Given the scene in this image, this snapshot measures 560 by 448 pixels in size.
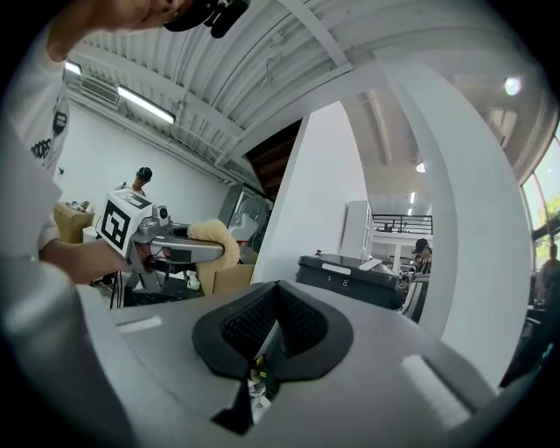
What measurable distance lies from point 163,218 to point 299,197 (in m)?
0.874

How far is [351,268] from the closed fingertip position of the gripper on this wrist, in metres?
0.493

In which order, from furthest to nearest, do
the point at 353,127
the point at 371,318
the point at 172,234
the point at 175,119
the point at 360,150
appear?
1. the point at 360,150
2. the point at 353,127
3. the point at 175,119
4. the point at 172,234
5. the point at 371,318

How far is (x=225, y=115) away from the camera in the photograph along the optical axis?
5.209 ft

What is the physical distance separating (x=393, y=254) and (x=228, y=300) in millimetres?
6072

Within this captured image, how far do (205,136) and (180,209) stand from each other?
5.581ft

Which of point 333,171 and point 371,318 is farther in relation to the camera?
point 333,171

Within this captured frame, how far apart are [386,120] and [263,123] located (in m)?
2.513

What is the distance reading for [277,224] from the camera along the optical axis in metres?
0.833

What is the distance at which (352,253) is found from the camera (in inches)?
56.28

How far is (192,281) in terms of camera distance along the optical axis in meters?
0.844

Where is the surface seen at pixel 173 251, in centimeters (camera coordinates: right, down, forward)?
(-15.5, 4.8, 16.0)

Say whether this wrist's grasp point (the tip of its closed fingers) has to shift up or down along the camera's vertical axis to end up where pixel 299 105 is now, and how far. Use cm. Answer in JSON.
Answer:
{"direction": "up", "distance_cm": 115.2}

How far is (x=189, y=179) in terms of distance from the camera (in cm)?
272.5

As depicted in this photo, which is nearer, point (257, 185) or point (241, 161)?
point (241, 161)

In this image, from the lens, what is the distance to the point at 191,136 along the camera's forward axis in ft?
7.294

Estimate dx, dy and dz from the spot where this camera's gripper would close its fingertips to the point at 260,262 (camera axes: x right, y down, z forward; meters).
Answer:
(-0.114, 0.226, 0.699)

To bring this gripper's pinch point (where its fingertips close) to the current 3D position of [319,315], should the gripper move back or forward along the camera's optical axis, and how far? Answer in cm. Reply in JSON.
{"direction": "back", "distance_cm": 4.5}

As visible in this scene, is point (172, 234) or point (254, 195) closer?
point (172, 234)

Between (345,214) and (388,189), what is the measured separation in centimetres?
358.4

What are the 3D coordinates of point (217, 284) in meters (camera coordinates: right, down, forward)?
(-0.358, 0.382, 0.675)

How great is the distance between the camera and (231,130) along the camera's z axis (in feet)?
5.649

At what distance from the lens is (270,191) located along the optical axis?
2.566 m

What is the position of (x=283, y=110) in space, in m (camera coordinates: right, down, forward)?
(0.037, -1.124, 1.147)

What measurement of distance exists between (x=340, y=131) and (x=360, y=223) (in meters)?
1.380

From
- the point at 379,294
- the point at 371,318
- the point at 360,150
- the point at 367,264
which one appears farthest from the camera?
the point at 360,150

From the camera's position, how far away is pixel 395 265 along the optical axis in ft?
12.377
